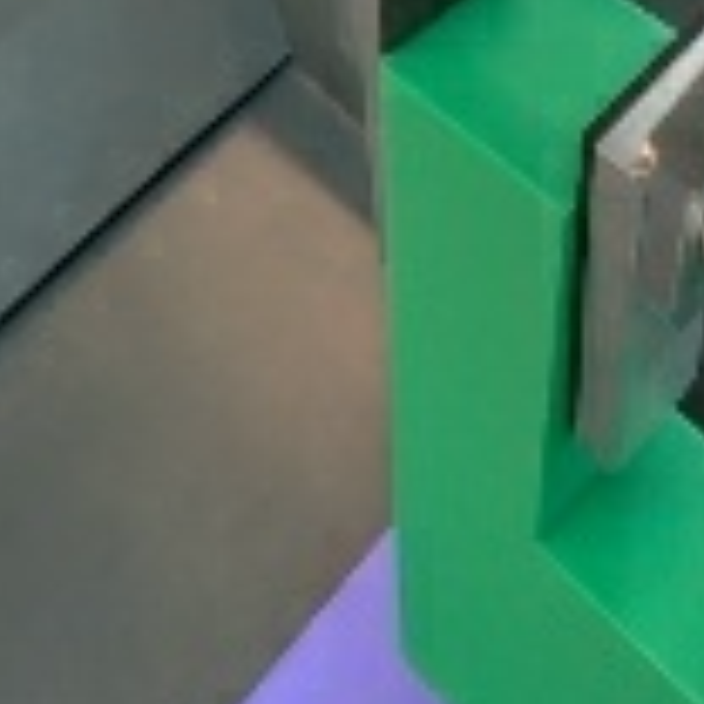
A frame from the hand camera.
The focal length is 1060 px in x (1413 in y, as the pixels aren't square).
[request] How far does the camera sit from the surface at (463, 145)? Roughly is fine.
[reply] 13 centimetres
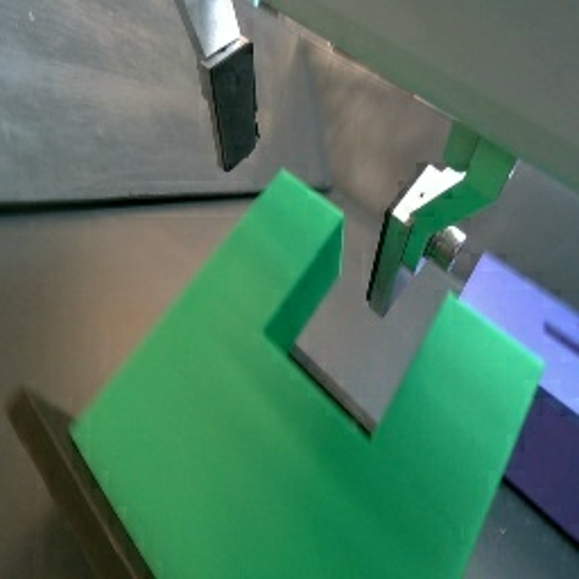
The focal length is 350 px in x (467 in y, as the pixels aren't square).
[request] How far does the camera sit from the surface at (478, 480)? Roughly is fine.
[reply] 9 centimetres
